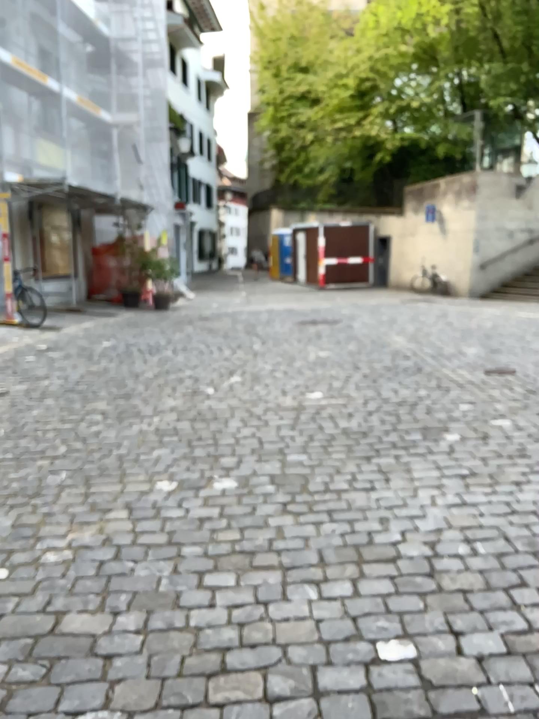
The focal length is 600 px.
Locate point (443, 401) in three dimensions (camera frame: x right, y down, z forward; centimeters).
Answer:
(139, 36, 485)

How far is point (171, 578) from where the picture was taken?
2.51 meters

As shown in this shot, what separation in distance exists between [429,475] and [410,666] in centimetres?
162

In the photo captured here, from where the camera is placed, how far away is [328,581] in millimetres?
2438

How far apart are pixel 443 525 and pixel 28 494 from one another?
2.28 metres

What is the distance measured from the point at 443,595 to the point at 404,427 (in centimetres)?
207

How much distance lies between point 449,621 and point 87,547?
64.0 inches

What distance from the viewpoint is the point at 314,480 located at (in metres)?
3.47

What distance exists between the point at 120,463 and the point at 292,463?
1094 millimetres

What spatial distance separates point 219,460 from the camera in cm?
384

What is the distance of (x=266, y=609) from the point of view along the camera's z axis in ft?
7.45

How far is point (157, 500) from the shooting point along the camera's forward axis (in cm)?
328

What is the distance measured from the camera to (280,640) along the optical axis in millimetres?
2096

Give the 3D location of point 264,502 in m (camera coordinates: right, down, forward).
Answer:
(-0.04, 0.77, 3.20)

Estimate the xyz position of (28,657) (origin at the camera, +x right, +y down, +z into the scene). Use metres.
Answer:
(-0.84, 1.04, 2.09)

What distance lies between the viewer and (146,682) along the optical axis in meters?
1.92

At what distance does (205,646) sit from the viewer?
2.08 m
